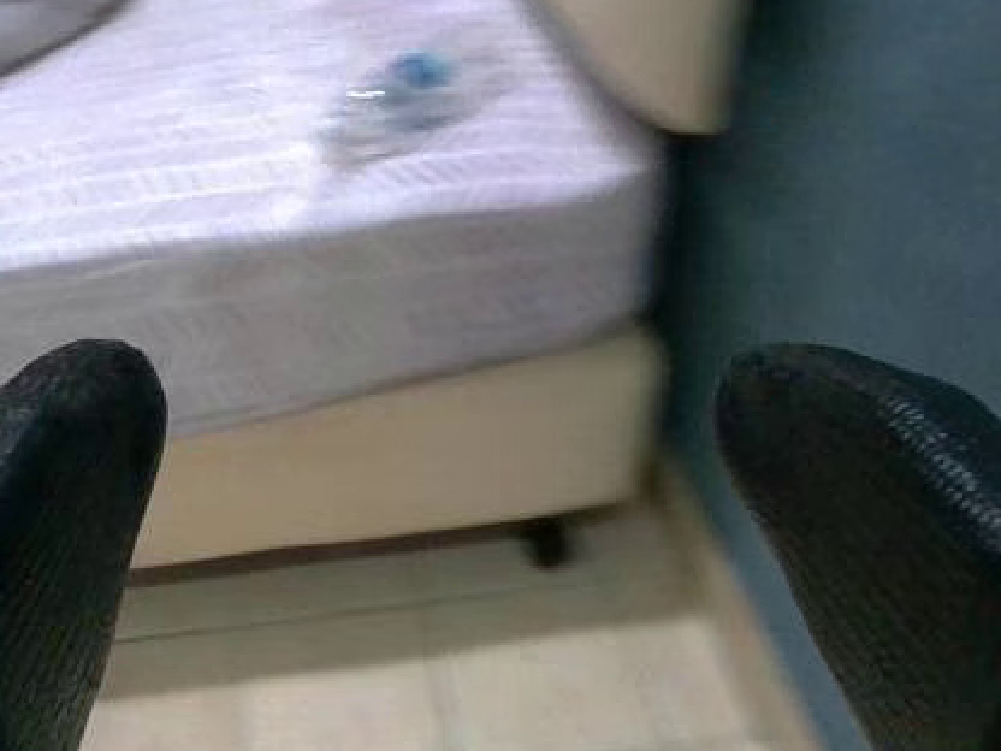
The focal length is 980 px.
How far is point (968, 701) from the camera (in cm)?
6.7
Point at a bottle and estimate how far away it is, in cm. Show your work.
Location: (429, 87)
Edges: (393, 60), (431, 132)
Size in pixels = sqrt((431 - 393)**2 + (132 - 60)**2) = 81 px
Real size ~ 6.7 cm
Distance from the camera = focal length * real size / size in pixels = 980 * 6.7 / 81 = 81.1 cm
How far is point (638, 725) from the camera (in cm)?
85.4
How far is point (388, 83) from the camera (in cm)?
80.4
